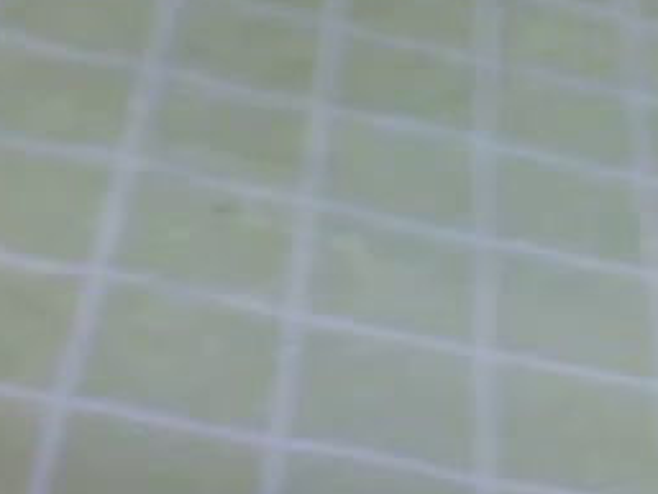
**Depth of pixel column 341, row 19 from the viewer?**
0.474 meters

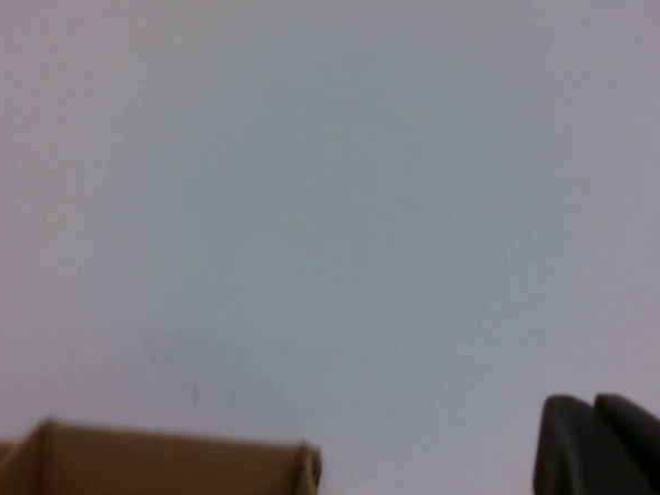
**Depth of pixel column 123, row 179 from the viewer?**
0.574 meters

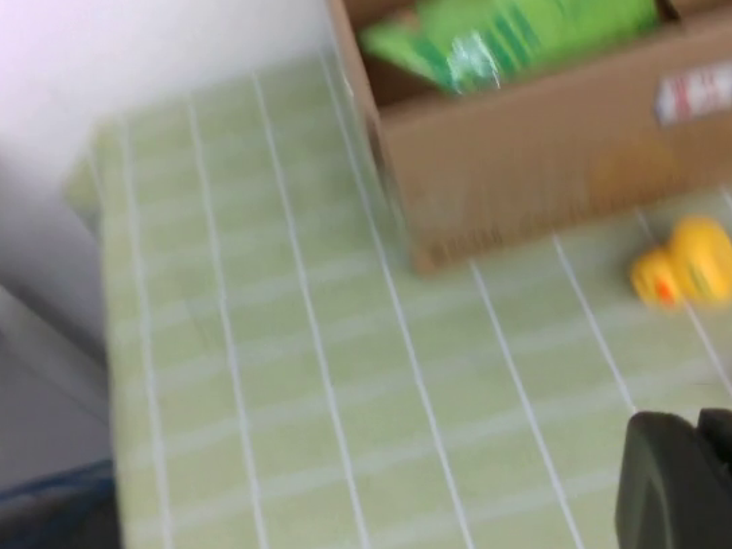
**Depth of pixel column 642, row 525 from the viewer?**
0.103 meters

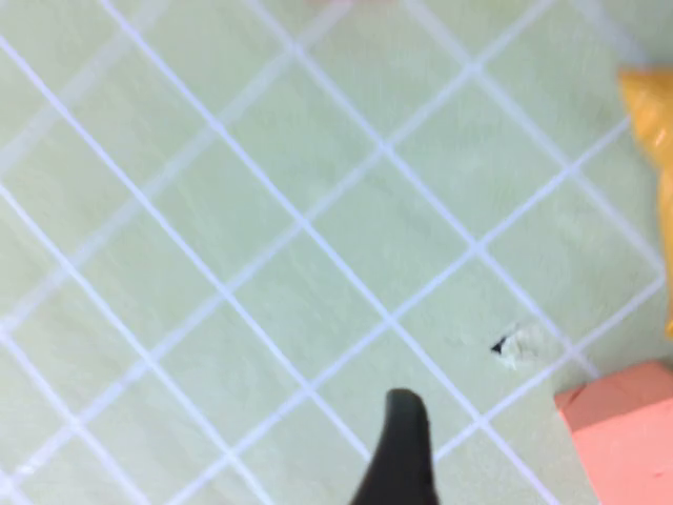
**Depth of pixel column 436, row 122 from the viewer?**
0.222 meters

